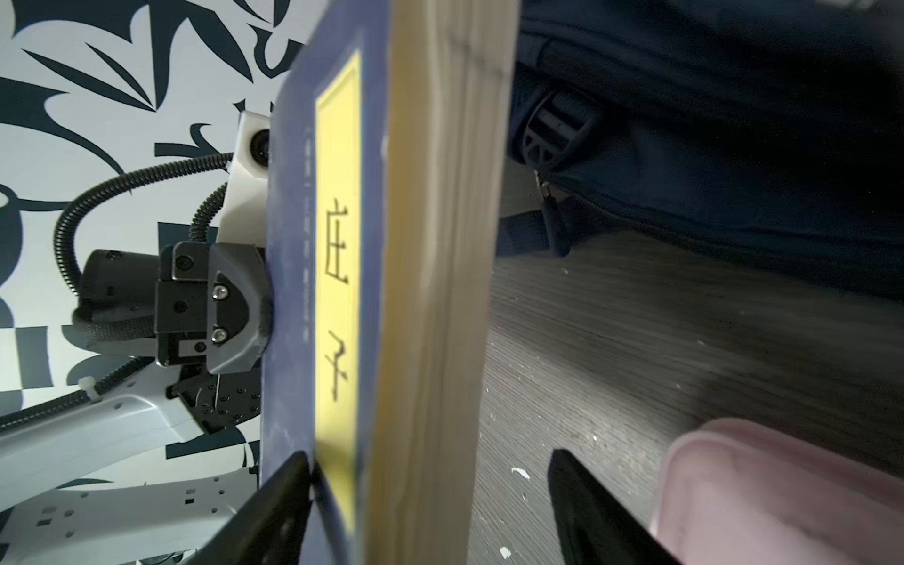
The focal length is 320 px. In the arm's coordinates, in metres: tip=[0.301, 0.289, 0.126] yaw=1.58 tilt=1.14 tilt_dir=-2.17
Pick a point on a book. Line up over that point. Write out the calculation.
Book: pixel (391, 130)
Spot straight below the gripper: (640, 412)
Error right in the image ≈ 0.039 m, after correcting for the viewing angle (in raw pixels, the point is left of the landing spot)
Error up in the image ≈ 0.071 m
Image right, in the arm's axes = (cos(yaw), sin(yaw)) = (cos(1.58), sin(1.58)) = (-0.009, 1.000)
Image up, in the arm's axes = (-sin(yaw), cos(yaw)) = (-1.000, -0.009)
Move = error right × image right + error up × image up = 0.039 × (-0.009, 1.000) + 0.071 × (-1.000, -0.009) = (-0.071, 0.038) m
New position = tip + move = (0.301, 0.289) + (-0.071, 0.038) = (0.230, 0.327) m
Length of the move = √((-0.071)² + 0.038²) = 0.081 m
Lined up before the move (within 0.02 m)? 0.081 ≥ 0.02, so no
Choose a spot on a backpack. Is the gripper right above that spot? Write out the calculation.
Backpack: pixel (711, 120)
Spot straight below the gripper: (640, 412)
Error right in the image ≈ 0.045 m
Error up in the image ≈ 0.099 m
Image right, in the arm's axes = (cos(yaw), sin(yaw)) = (cos(1.58), sin(1.58)) = (-0.009, 1.000)
Image up, in the arm's axes = (-sin(yaw), cos(yaw)) = (-1.000, -0.009)
Move = error right × image right + error up × image up = 0.045 × (-0.009, 1.000) + 0.099 × (-1.000, -0.009) = (-0.099, 0.044) m
New position = tip + move = (0.301, 0.289) + (-0.099, 0.044) = (0.202, 0.333) m
Length of the move = √((-0.099)² + 0.044²) = 0.108 m
Lined up (within 0.02 m)? 0.108 ≥ 0.02, so no
